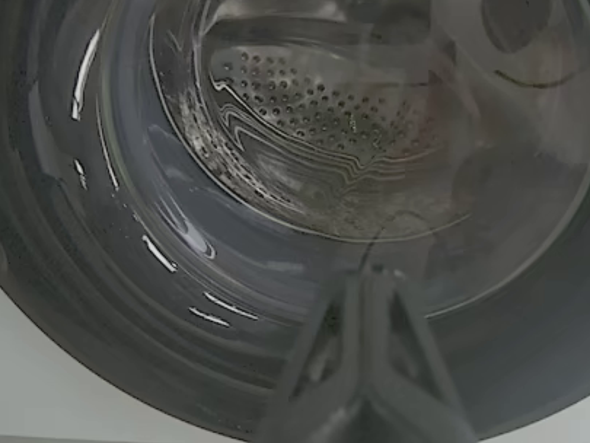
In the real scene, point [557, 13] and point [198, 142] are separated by 0.26 m, point to point.
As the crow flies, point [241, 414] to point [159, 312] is 0.09 m.
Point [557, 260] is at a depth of 0.45 m.
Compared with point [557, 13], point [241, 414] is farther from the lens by 0.11 m.
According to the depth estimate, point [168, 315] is 0.50 m from the camera.
